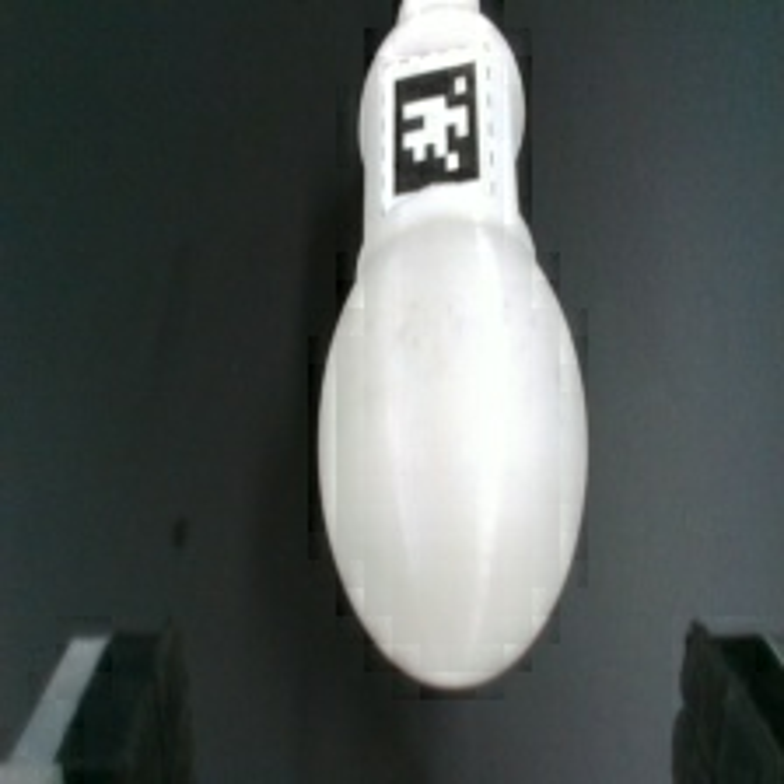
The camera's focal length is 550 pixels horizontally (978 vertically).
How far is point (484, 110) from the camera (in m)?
0.130
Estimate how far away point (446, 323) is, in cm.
10.8
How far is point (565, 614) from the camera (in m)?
0.151
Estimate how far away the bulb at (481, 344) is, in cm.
11.6
